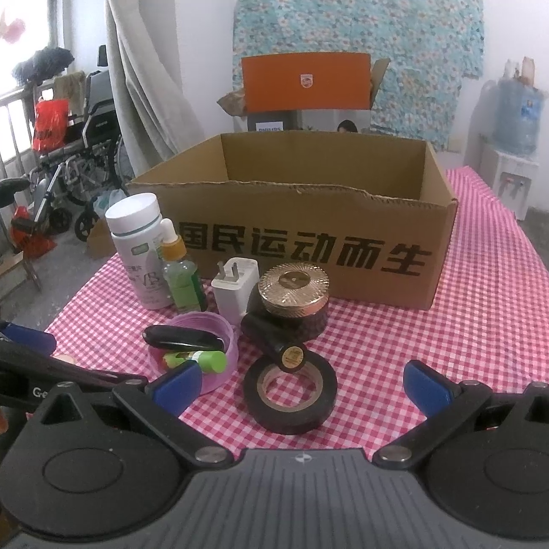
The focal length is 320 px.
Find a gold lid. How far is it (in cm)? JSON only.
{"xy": [293, 290], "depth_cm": 24.3}
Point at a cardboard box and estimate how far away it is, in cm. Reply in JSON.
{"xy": [365, 208], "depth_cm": 23.0}
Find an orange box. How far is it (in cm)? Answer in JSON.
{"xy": [321, 79], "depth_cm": 87.2}
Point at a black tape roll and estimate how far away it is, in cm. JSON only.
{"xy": [309, 414], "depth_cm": 19.3}
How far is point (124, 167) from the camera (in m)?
1.430
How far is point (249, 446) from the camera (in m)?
0.188
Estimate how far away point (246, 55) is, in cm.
137.4
